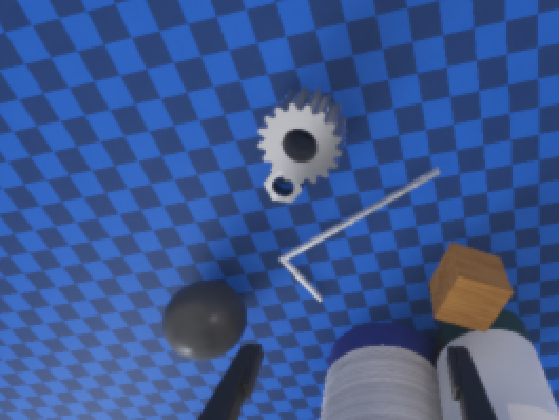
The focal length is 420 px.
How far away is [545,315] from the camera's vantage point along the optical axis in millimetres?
175

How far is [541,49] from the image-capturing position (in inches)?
4.94

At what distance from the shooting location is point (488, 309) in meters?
0.15

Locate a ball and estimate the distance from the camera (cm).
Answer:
[203,319], 17.8 cm

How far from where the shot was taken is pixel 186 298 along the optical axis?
0.603ft

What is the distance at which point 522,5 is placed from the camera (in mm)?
122

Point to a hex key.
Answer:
[347, 222]

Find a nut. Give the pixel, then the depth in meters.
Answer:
(281, 191), 0.171 meters

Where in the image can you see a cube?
(469,288)

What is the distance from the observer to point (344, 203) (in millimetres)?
171

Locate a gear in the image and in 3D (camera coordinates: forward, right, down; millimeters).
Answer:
[300,146], at (153, 9, -22)

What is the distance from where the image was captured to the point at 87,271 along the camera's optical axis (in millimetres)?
218
